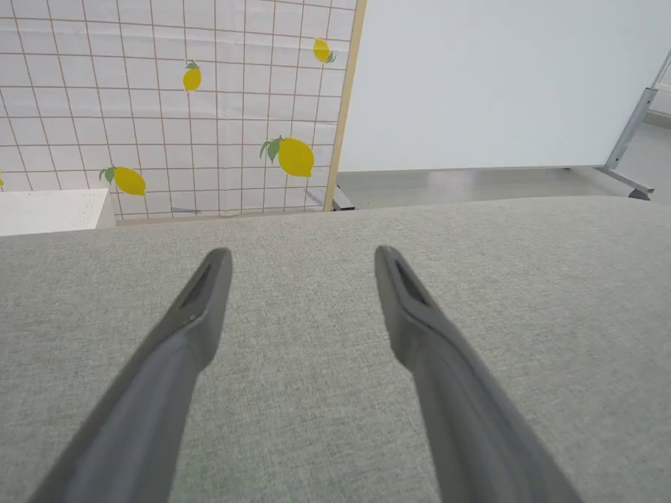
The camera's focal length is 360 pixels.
The straight-line distance between the lemon-print screen at (77, 91) and the white box at (32, 211) is 21.5cm.
From where the picture was taken, the white box at (32, 211) is about 54.6cm away.
The depth at the lemon-print screen at (77, 91) is 52.0cm.
